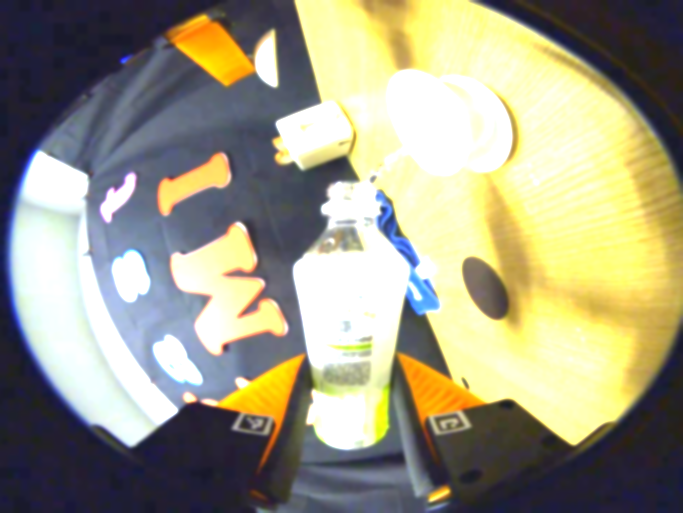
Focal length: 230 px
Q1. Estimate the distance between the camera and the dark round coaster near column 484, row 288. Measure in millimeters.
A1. 235

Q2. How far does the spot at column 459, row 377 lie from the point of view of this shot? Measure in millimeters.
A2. 480

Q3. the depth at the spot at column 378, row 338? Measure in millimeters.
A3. 94

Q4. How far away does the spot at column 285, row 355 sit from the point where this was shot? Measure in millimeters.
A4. 564

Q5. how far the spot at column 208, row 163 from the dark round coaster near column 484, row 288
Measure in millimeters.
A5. 860

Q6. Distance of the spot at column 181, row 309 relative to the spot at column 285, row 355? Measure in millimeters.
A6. 392

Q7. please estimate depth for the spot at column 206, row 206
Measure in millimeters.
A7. 613

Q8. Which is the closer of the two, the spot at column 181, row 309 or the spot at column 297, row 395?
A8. spot at column 297, row 395

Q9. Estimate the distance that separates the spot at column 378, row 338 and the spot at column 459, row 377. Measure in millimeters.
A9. 599

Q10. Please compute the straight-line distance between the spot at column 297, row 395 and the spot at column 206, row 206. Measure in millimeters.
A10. 712

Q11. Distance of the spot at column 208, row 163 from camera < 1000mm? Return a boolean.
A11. True

